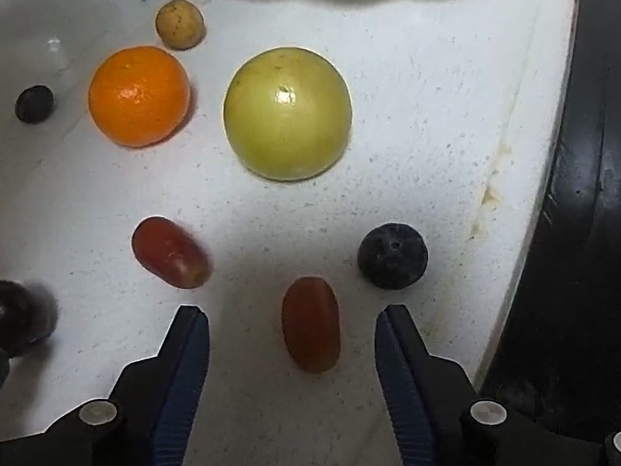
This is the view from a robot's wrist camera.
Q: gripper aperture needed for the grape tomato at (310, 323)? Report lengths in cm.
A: Approximately 1.8 cm.
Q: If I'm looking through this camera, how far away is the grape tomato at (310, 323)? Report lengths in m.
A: It's about 0.143 m away.
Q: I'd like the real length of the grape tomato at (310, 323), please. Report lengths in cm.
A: Approximately 2.9 cm.
